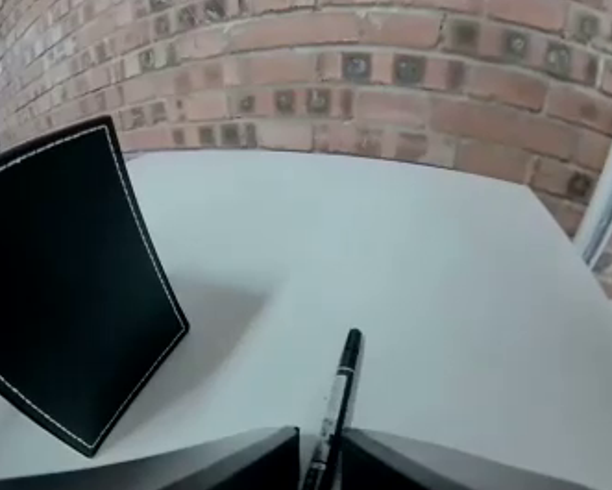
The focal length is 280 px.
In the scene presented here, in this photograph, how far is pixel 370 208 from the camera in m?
0.32

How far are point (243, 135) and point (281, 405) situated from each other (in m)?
0.53

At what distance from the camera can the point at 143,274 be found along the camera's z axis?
14.7 centimetres

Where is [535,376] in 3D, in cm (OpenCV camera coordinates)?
(14.3, 7.7, 13.0)

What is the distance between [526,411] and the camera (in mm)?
113

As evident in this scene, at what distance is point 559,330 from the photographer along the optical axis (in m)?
0.15

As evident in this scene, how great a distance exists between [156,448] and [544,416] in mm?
216

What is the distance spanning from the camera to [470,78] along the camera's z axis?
14.18 inches

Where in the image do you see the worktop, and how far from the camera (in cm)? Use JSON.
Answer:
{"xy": [509, 298], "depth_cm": 18.6}

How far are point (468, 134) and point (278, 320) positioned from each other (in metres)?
0.42

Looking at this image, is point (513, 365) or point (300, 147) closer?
point (513, 365)

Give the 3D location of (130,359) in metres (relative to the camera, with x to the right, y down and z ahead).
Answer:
(-0.102, 0.062, 0.138)

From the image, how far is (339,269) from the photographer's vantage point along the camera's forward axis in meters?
0.23

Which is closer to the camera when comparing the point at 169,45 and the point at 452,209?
the point at 452,209

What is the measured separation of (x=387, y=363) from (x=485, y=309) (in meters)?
0.09

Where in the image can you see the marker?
(335, 392)

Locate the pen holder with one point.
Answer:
[36, 278]

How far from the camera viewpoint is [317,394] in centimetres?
13.8

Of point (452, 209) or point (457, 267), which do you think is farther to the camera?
point (452, 209)

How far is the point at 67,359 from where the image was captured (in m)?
0.10
